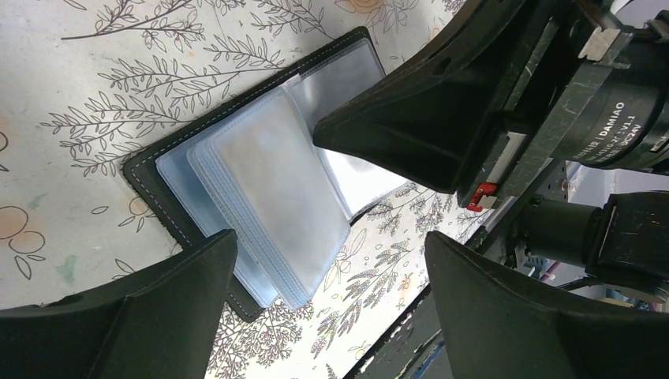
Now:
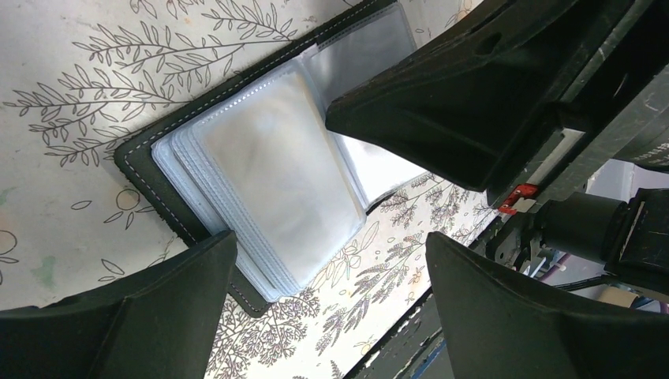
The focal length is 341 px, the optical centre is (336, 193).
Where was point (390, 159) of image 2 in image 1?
[372, 170]
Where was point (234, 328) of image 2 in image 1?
[233, 327]
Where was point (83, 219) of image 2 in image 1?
[100, 222]
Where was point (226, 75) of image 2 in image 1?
[225, 98]
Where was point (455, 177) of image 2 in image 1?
[429, 182]
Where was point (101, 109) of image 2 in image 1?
[119, 127]
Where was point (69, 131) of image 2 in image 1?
[91, 146]
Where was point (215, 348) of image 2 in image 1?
[216, 347]
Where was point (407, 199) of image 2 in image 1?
[392, 208]
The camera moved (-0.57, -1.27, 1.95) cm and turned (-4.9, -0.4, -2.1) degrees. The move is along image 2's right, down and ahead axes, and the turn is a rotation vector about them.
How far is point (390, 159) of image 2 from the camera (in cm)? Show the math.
Same point in image 1: (372, 170)
Lens distortion: small
Without the rotation = (372, 170) rotated by (4.9, 0.4, 2.1) degrees = (376, 142)
Shift in y = 142 - 159 = -17 px
Pixels from centre = 142 - 193 = -51 px
Depth = (focal length * move down - pixels from centre * move ahead) / shift = (341 * (-1.27) - (-51) * 1.95) / (-17) = (-433.07 - (-99.45)) / (-17) = -333.62 / (-17) = 19.6 cm
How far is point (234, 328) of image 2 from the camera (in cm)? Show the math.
Same point in image 1: (233, 327)
Lens distortion: small
Without the rotation = (233, 327) rotated by (4.9, 0.4, 2.1) degrees = (234, 290)
Shift in y = 290 - 328 = -38 px
Pixels from centre = 290 - 193 = 97 px
Depth = (focal length * move down - pixels from centre * move ahead) / shift = (341 * (-1.27) - 97 * 1.95) / (-38) = (-433.07 - 189.15) / (-38) = -622.22 / (-38) = 16.4 cm
